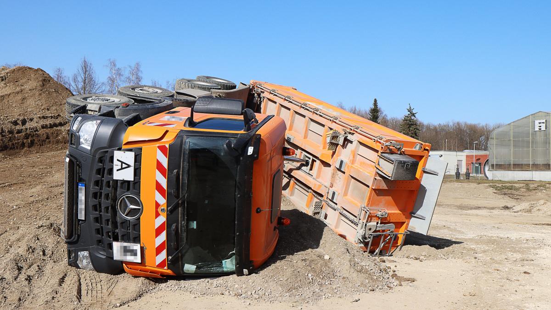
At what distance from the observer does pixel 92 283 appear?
5250 millimetres

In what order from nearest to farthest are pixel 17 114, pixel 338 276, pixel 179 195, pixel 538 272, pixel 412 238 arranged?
pixel 179 195 → pixel 338 276 → pixel 538 272 → pixel 412 238 → pixel 17 114

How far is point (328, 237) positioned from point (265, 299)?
1856 millimetres

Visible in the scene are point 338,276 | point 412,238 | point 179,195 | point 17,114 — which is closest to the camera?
point 179,195

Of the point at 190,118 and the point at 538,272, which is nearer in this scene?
the point at 190,118

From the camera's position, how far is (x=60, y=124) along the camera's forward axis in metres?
16.1

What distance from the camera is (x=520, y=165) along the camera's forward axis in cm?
3600

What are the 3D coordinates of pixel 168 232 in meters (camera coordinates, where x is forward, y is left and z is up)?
(4.92, 1.08, -0.78)

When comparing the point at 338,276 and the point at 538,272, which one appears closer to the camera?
the point at 338,276

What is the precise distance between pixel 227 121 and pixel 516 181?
101ft

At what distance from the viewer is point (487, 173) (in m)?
36.3

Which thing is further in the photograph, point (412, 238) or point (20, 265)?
point (412, 238)

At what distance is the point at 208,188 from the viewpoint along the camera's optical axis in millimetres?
4965

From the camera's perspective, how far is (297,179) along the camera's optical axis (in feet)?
29.7

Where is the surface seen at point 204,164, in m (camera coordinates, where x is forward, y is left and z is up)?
(4.94, 0.72, -0.10)

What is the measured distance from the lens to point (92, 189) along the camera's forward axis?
4.98 meters

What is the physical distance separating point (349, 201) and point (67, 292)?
448 centimetres

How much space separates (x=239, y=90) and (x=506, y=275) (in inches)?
241

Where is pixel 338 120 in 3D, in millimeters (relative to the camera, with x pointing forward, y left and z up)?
(8297, -1068, 591)

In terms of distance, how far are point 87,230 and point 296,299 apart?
7.62 ft

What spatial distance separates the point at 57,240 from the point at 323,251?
338cm

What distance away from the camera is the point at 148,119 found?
5.65m

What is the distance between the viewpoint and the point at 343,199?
26.2 feet
